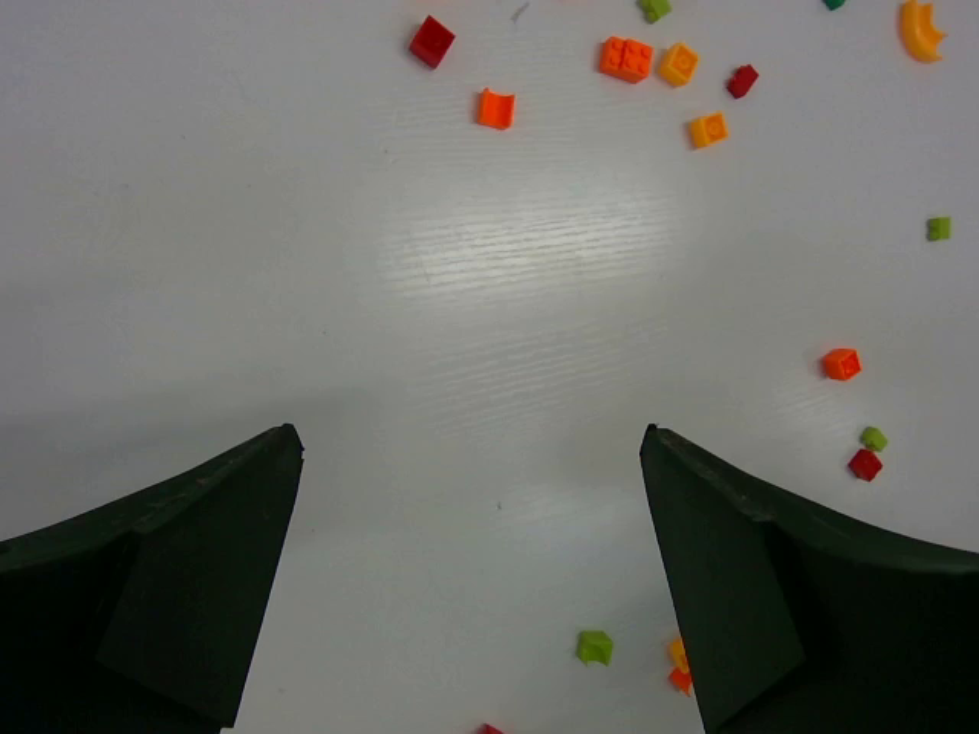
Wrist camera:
i need the depth for the small orange lego at (494, 106)
In millimeters, please. 301 mm
From the tips of the fingers, how far is it to the green lego at (597, 646), in millimeters? 263 mm
How much lateral travel brings the tool tip in line with the small orange lego at (494, 106), in millimeters? Right by 8 mm
